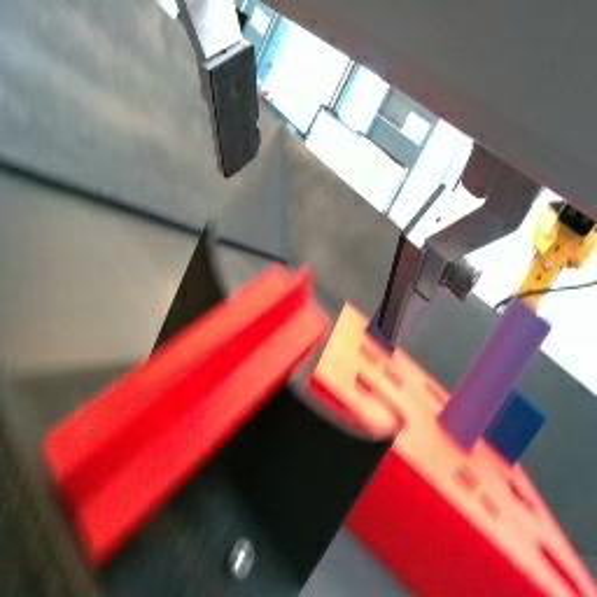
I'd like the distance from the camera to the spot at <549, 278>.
Approx. 53.3 centimetres.
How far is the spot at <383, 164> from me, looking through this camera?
Approx. 225.7 centimetres.
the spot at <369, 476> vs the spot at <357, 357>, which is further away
The spot at <357, 357>.
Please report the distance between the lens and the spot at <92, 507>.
Approx. 10.2 centimetres.
